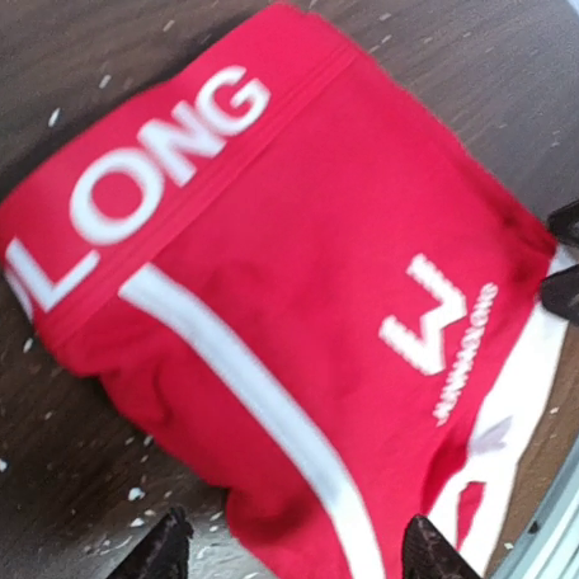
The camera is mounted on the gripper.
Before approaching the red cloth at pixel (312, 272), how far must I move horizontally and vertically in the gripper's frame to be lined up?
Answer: right by 0.004 metres; up by 0.045 metres
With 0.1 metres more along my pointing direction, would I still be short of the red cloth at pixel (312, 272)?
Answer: no
